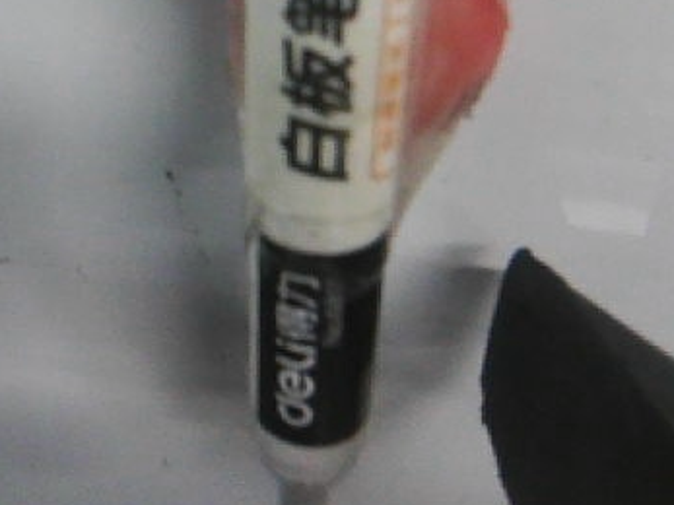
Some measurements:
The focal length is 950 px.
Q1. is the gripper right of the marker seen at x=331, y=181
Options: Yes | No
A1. No

